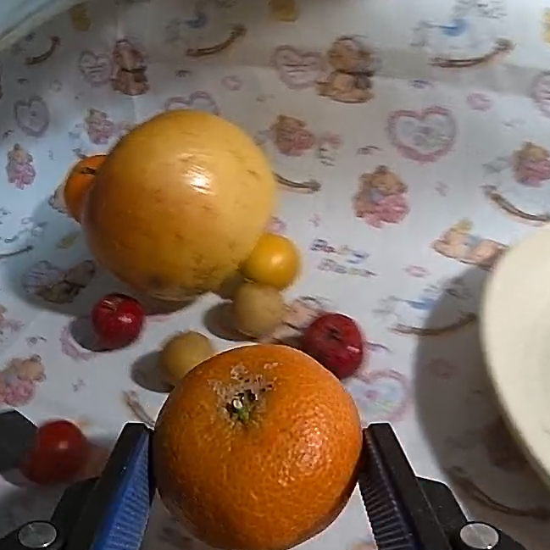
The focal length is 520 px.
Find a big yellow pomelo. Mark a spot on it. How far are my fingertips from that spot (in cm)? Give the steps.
Where the fingertips would meet: pixel (261, 443), depth ≈ 12.9 cm
Big yellow pomelo: pixel (184, 193), depth ≈ 19.8 cm
Ahead = object depth − fingertip depth = 19.8 − 12.9 = 6.9 cm
Right of the fingertips ≈ -2.9 cm
Down from the fingertips ≈ -7.8 cm
Total distance = √(ahead² + right² + down²) = √(6.9² + (-2.9)² + (-7.8)²) = 10.8 cm
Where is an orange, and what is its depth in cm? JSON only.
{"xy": [259, 430], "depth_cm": 10.4}
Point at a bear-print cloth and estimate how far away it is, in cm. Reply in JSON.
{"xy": [452, 109], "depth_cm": 23.7}
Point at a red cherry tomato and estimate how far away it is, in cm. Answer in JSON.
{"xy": [57, 457], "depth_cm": 17.3}
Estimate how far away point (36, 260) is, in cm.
30.5
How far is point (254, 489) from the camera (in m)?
0.100
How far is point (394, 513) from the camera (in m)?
0.089
